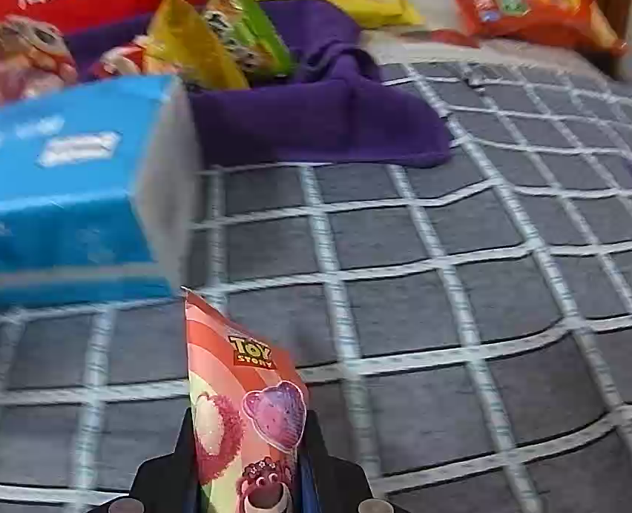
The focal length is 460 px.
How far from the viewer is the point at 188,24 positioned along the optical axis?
198 mm

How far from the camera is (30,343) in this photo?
14.8cm

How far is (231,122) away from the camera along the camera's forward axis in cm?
20.4

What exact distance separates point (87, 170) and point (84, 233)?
0.066ft

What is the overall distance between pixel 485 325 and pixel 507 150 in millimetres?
119

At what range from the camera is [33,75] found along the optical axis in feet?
0.755

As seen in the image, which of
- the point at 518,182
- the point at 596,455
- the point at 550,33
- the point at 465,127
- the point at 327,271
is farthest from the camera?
the point at 550,33

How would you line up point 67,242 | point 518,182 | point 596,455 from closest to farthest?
point 596,455, point 67,242, point 518,182

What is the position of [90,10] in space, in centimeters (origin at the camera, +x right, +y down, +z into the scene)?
(-19.1, -23.0, 33.3)

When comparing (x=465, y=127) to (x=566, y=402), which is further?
(x=465, y=127)

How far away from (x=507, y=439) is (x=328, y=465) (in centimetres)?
6.5

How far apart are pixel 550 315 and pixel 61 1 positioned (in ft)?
1.432

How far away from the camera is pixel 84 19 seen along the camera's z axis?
338 millimetres

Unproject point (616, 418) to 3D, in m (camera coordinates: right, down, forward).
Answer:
(0.101, 0.048, 0.120)

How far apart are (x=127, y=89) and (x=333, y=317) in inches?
4.72

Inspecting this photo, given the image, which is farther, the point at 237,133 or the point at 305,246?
the point at 237,133

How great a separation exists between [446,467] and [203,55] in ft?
0.676

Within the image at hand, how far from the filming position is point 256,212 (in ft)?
0.644

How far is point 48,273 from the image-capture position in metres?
0.143

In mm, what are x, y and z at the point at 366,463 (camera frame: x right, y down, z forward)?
(15, 58, 119)

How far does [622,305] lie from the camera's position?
155 millimetres

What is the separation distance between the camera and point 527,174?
0.213 metres

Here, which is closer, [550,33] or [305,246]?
[305,246]
